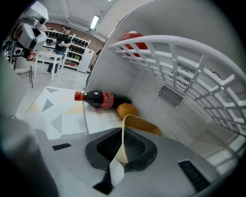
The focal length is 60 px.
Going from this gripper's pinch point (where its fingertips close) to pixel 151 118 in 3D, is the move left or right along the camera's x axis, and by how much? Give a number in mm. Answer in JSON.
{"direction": "right", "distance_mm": 120}

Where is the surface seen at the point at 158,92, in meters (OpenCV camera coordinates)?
(0.140, -0.021, 0.207)

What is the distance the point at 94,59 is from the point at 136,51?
14.581 ft

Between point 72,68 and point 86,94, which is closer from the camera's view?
point 86,94

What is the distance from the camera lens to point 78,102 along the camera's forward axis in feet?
0.80

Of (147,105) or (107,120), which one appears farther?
(147,105)

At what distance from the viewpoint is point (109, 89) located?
24.0 cm

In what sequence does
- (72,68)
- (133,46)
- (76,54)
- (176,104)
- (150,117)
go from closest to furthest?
1. (133,46)
2. (176,104)
3. (150,117)
4. (76,54)
5. (72,68)

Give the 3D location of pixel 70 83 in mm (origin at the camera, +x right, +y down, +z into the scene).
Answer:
(-1814, -506, 1578)

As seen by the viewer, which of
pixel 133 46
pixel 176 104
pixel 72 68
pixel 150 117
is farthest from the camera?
pixel 72 68

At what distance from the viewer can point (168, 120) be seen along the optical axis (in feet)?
0.55

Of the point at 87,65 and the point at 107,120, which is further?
the point at 87,65

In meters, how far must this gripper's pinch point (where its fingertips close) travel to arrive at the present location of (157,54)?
0.14

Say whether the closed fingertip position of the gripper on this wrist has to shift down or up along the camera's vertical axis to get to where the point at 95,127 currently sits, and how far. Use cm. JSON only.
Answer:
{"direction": "down", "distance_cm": 2.8}

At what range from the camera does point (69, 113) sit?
0.18 meters

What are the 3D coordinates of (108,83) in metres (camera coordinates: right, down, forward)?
(-0.057, -0.060, 0.219)

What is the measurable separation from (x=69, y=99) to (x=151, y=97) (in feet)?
1.25

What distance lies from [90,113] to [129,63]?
0.24 metres

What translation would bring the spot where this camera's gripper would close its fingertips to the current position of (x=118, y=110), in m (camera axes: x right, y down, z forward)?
(-0.009, -0.009, 0.104)

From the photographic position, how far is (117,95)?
27.6cm

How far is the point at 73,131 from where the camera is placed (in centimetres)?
13.8

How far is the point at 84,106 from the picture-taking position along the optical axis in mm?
185

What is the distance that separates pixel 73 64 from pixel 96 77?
4.08 m

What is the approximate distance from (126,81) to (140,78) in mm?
75

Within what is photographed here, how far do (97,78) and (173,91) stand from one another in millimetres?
274

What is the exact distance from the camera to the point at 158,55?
0.07 metres

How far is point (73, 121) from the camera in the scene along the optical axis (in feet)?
0.54
